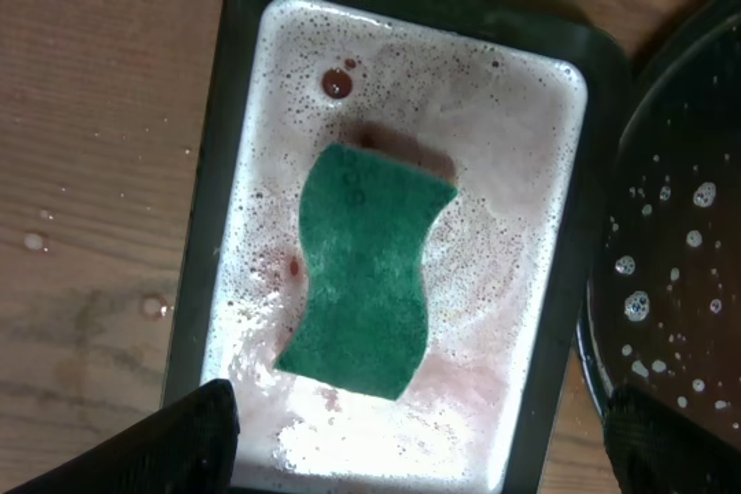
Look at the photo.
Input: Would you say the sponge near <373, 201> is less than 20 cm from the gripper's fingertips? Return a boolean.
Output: true
